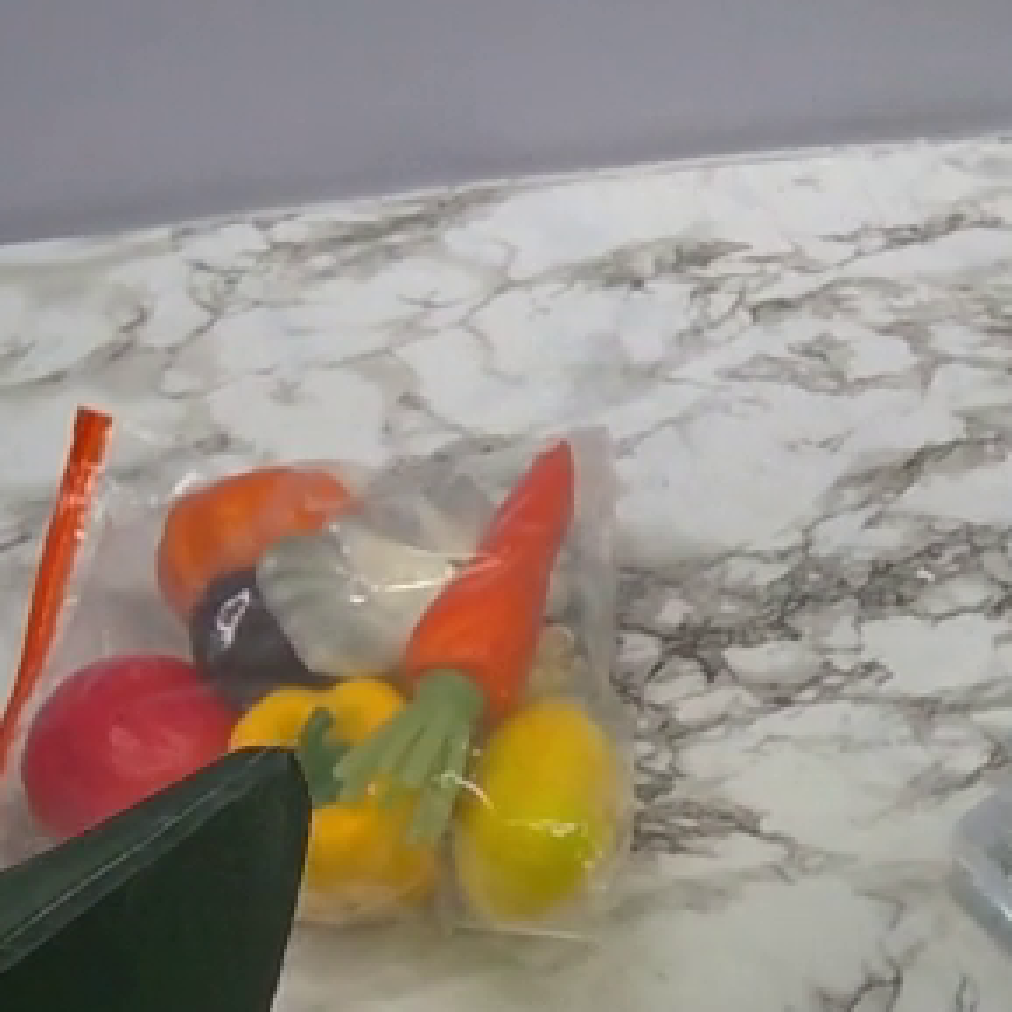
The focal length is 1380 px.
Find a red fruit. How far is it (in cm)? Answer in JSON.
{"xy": [127, 726], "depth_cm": 45.5}
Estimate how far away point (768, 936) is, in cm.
50.2
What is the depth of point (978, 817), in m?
0.532
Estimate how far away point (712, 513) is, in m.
0.621
